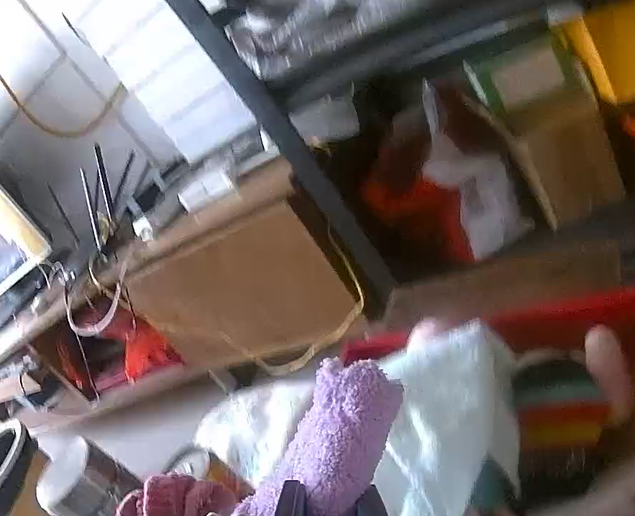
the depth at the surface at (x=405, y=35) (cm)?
54.4 cm
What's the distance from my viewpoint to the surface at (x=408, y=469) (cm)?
24.7 cm
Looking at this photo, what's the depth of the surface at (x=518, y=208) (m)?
0.751 m
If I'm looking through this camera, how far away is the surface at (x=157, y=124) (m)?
1.163 m
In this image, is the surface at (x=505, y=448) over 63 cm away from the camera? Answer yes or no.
No
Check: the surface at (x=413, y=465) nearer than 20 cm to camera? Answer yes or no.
No
